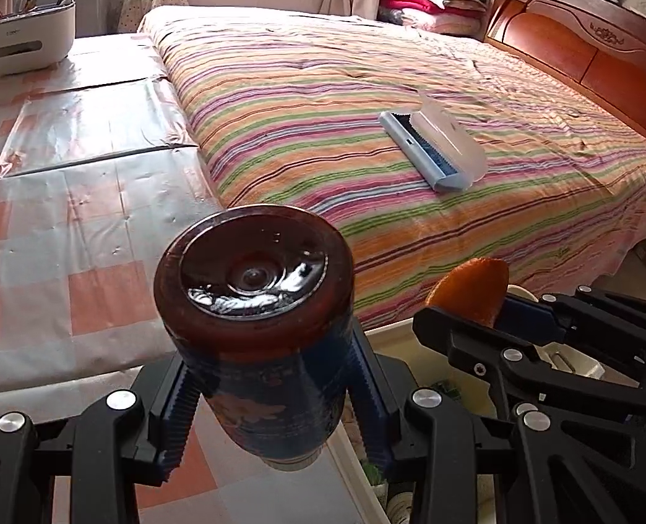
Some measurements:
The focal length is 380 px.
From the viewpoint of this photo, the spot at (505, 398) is 4.1 inches away.
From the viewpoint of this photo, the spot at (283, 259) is 3.1 inches away.
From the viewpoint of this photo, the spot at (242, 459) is 6.7 inches away.
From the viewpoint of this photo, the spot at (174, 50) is 27.5 inches away.
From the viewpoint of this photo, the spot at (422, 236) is 13.3 inches away.
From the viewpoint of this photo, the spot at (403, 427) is 3.0 inches away.
